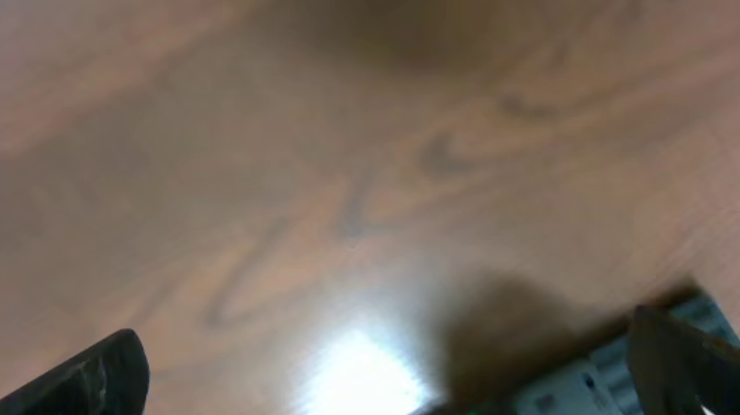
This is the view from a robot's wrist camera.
Query: the depth at the spot at pixel (x=322, y=375)? In centimetres, please. Return JSON.
Result: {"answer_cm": 39.6}
Query: Now find how far the spot at pixel (x=104, y=64) is from the spot at pixel (x=504, y=302). In centimetres, please. Return JSON.
Result: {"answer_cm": 41.3}
Query: Please tell me the depth of the spot at pixel (x=104, y=64) as seen from the camera. In centimetres, please. Return JSON.
Result: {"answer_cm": 42.7}
Query: Looking at this photo, what's the depth of the spot at pixel (x=12, y=405)? In centimetres, please. Return JSON.
Result: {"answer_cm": 6.7}
